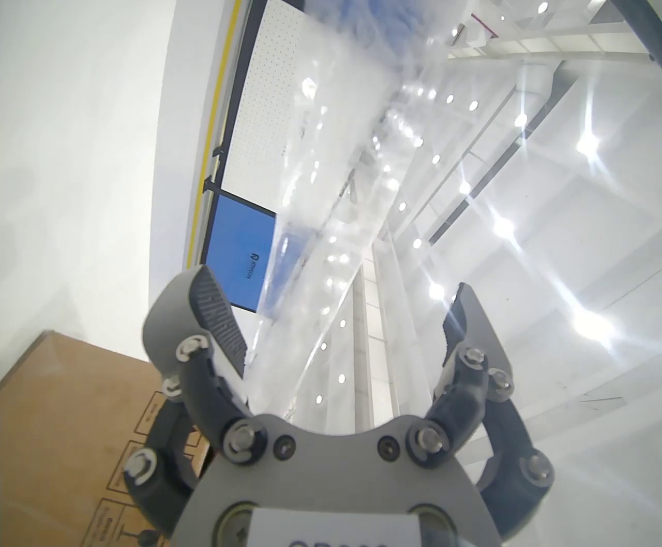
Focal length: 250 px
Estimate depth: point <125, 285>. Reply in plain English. In this image, the depth of point <125, 285> is roughly 29.7 centimetres.
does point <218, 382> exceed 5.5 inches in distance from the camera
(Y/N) N
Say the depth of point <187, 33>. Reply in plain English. Measured from the camera, point <187, 33> is 110.5 centimetres away.
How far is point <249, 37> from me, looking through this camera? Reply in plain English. Point <249, 37> appears at a camera distance of 155.6 centimetres.
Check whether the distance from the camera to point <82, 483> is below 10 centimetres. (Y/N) N
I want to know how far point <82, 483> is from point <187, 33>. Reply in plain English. The real-world distance between point <82, 483> and point <187, 33> is approximately 171.5 centimetres.
